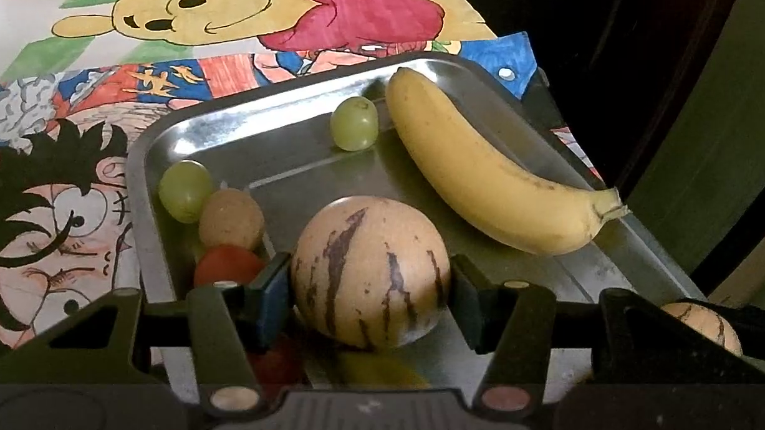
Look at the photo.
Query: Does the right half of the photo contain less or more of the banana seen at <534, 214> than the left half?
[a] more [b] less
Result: a
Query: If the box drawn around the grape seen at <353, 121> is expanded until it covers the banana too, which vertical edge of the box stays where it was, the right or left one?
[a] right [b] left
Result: b
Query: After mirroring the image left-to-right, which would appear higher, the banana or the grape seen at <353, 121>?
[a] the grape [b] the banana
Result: a
